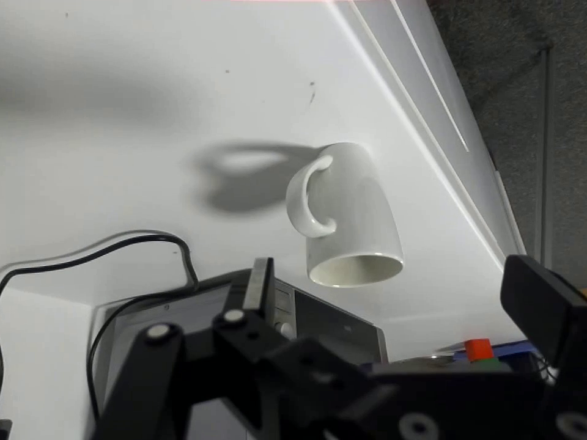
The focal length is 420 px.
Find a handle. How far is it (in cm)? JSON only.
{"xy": [315, 230], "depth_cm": 27.5}
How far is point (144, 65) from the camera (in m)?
0.256
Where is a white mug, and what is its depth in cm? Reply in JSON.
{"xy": [340, 214], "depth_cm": 29.3}
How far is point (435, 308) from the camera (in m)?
0.802
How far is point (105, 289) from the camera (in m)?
0.601
